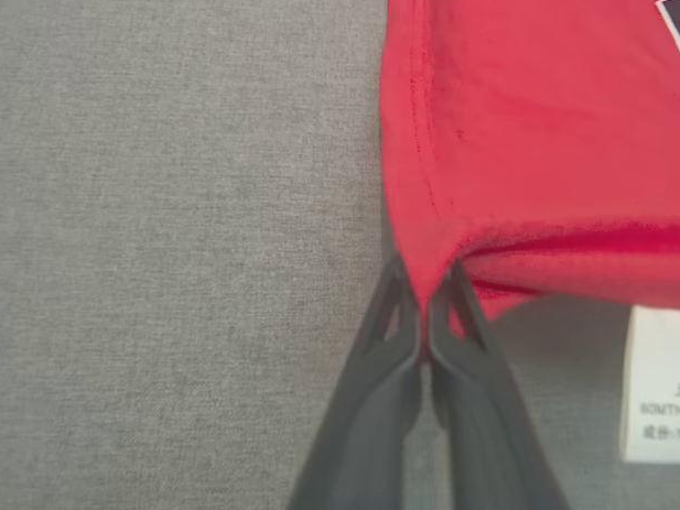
How far away from the viewer does the point at (266, 283) sit in inches? A rough figure will do. Answer: 8 inches
How far away from the viewer does the point at (644, 45) sit in inches? A rough figure will do. Answer: 9 inches
How far away from the viewer does the point at (608, 197) sit in inches? A rough figure will do. Answer: 7 inches
